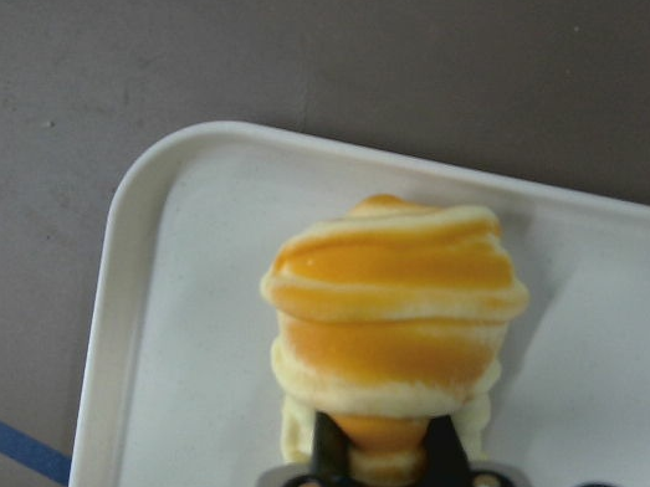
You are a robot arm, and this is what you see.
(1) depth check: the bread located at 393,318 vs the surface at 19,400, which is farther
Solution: the surface at 19,400
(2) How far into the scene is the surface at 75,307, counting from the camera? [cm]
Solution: 19cm
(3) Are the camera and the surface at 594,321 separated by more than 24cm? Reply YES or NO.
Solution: NO
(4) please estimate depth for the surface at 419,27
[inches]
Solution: 6in
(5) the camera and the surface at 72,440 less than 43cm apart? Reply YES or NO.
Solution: YES
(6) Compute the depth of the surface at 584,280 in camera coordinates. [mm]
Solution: 164mm
